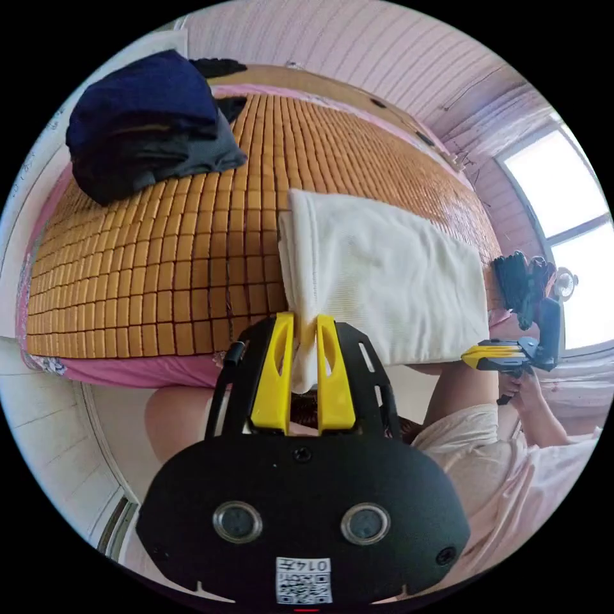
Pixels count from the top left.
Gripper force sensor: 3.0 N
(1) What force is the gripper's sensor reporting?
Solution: The gripper's force sensor reports 3.0 N.
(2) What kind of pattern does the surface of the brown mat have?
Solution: It has a grid of small rectangular tiles.
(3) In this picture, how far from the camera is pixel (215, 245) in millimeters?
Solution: 241 mm.
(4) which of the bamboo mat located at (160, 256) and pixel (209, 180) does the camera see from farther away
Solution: Pixel (209, 180).
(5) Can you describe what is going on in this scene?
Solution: A gripper with yellow jaws is at the edge of a folded white cloth lying on a brown tiled mat. A pile of dark folded fabric sits at the far left of the mat. A person is seated nearby on the right, holding a second gripper near a bright window.
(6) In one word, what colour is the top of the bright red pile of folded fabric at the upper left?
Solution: Blue
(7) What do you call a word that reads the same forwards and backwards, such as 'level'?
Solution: A palindrome
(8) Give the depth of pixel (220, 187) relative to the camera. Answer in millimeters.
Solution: 256 mm.
